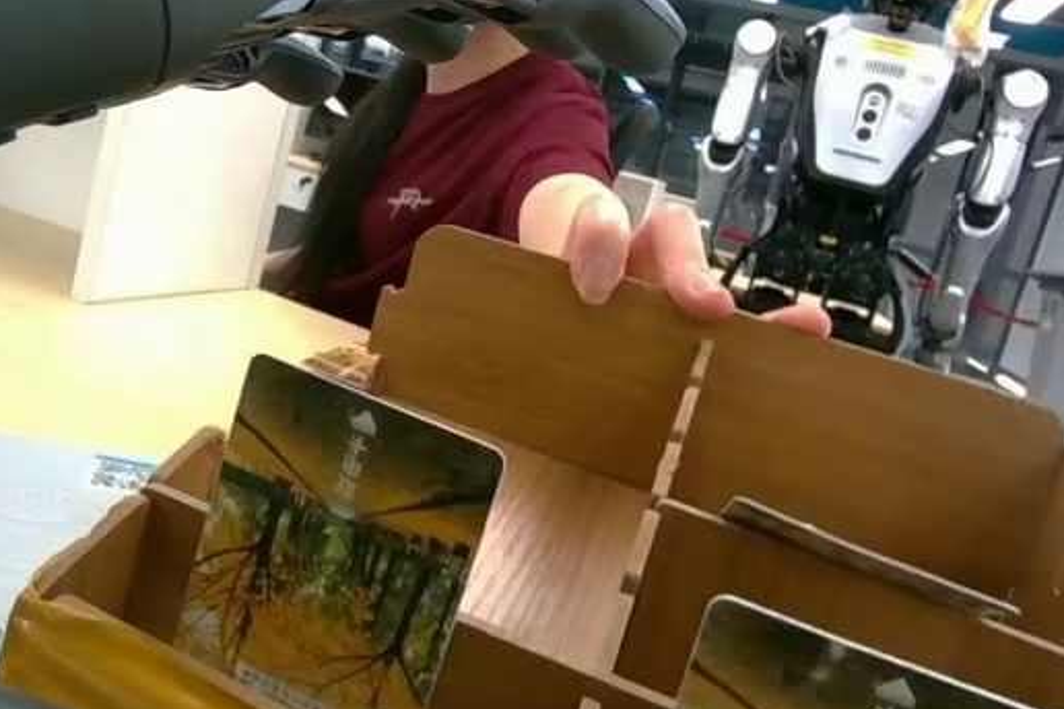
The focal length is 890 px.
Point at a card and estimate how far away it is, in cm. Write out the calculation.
Pixel: (355, 493)
Endpoints: (209, 516), (460, 598)
Apparent span = sqrt((460 - 209)^2 + (598 - 516)^2) = 264 px
Physical span ≈ 4.7 cm
Depth = focal length * physical span / apparent span = 890 * 4.7 / 264 = 15.8 cm
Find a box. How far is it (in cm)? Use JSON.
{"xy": [627, 402], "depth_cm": 25.3}
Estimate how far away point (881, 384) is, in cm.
22.9
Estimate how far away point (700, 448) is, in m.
0.247
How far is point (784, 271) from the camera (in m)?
1.903
